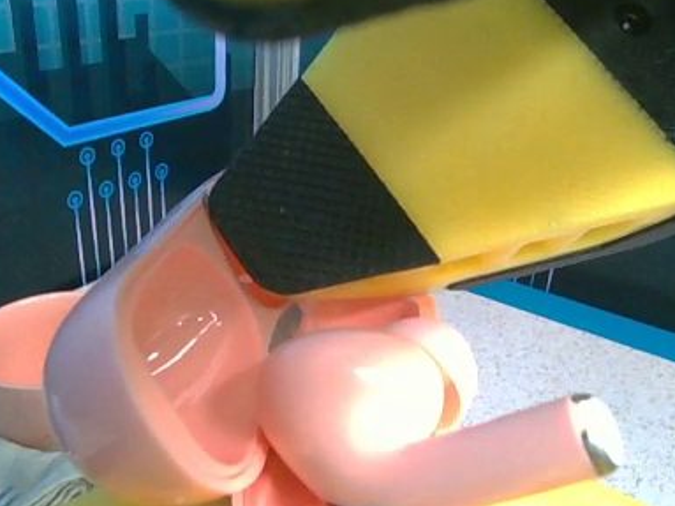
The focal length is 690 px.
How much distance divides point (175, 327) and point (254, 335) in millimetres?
15

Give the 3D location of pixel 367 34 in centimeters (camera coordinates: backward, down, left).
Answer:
(-8.9, -2.9, -0.4)

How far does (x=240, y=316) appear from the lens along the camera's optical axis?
7.8cm

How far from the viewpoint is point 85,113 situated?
0.635 metres

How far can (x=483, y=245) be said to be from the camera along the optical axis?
8.3 cm

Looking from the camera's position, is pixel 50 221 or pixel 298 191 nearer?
pixel 298 191

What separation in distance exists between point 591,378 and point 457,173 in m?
0.555

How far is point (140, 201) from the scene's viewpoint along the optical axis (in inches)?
28.43

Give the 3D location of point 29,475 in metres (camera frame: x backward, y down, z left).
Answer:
(-0.410, 0.130, 0.181)

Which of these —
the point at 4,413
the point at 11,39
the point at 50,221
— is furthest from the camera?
the point at 50,221

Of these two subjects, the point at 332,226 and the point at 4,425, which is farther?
the point at 4,425

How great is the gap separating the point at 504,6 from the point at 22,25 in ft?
1.858

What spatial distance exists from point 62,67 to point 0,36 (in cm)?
6.3

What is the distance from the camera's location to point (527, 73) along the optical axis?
8.9 cm

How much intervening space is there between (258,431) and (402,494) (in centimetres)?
1.6

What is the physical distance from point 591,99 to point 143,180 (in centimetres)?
67.5

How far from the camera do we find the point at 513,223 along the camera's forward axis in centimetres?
8.3

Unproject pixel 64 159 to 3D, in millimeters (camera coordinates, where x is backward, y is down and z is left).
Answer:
(-629, -86, 250)

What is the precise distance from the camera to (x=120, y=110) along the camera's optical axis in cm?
66.6

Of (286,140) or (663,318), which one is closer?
(286,140)

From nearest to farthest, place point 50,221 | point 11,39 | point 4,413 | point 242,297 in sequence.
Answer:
point 242,297
point 4,413
point 11,39
point 50,221

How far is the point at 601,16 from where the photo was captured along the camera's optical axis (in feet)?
0.302

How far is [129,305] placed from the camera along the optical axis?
2.30 inches
